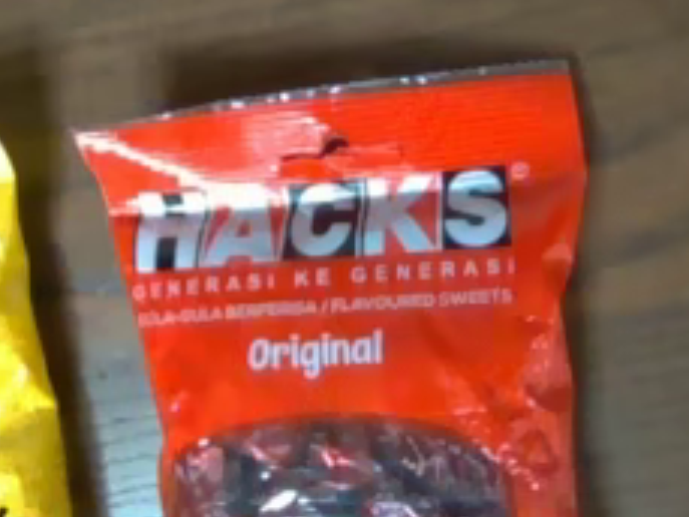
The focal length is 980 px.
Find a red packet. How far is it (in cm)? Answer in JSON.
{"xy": [347, 214], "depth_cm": 22.2}
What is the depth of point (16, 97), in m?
0.25
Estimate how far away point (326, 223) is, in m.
0.22
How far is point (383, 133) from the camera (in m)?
0.22
